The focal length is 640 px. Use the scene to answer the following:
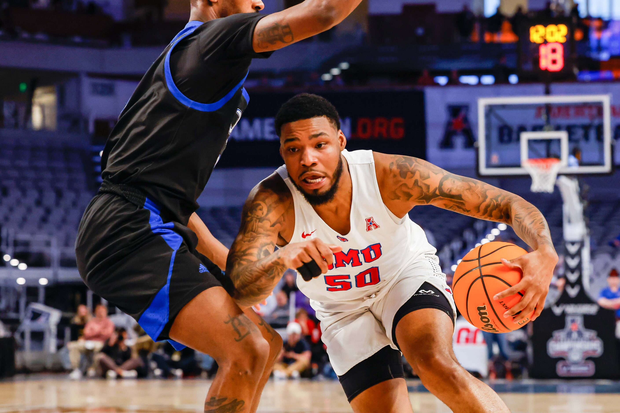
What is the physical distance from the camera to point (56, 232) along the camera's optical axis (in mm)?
16125

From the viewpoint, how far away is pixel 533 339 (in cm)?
945

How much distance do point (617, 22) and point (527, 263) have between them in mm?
18415

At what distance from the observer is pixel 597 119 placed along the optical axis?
9.98 metres

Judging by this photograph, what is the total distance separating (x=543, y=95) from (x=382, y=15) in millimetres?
6328

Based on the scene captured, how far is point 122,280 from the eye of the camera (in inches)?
104

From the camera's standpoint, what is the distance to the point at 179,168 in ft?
9.02

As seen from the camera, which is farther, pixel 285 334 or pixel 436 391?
pixel 285 334

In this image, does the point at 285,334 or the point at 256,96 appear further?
the point at 256,96

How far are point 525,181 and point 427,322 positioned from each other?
52.6ft

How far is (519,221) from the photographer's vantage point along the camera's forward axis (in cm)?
317

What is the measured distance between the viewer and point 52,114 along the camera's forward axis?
19.2m

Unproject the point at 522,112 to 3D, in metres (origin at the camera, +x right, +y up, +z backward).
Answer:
(3.44, 1.53, -10.36)

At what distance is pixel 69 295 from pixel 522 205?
11753mm

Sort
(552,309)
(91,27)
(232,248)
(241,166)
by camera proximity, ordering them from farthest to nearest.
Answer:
(91,27) → (241,166) → (552,309) → (232,248)

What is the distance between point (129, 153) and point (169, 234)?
0.39 meters

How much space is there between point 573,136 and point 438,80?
8.67 m

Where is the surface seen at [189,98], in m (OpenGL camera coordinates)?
(-0.51, 0.46, -2.69)

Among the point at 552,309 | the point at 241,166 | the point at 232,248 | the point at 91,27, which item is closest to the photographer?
the point at 232,248

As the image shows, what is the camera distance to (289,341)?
9969 millimetres

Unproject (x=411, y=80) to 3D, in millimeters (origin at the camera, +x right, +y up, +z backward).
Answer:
(2981, 3724, -18875)

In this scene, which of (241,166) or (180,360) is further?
(241,166)

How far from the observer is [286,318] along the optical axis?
11195 millimetres
